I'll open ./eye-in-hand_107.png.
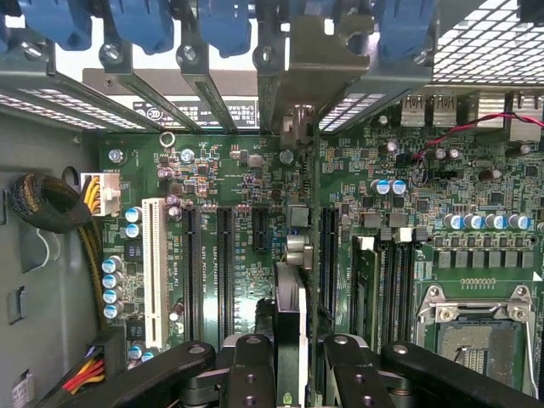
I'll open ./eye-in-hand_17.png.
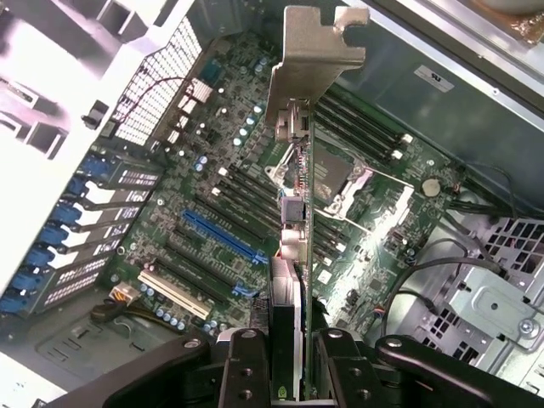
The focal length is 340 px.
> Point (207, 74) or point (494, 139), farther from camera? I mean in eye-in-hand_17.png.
Point (207, 74)
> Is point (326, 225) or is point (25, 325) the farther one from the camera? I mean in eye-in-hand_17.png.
Point (326, 225)
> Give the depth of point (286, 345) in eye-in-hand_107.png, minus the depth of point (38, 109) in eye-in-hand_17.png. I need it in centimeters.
-25.5 cm
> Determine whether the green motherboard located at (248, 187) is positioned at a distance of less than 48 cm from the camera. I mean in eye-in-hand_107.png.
Yes
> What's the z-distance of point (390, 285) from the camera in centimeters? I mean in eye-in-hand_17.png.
~37.1 cm
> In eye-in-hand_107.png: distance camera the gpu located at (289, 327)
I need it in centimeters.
~11.1 cm
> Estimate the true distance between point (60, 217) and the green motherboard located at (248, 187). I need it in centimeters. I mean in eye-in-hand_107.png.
~9.6 cm
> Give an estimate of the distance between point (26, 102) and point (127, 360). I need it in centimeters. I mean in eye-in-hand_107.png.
~15.5 cm
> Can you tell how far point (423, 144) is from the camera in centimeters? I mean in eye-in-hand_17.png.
~36.6 cm
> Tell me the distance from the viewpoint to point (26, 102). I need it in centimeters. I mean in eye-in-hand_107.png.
~11.8 cm
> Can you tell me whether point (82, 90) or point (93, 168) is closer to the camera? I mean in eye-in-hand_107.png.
Point (82, 90)
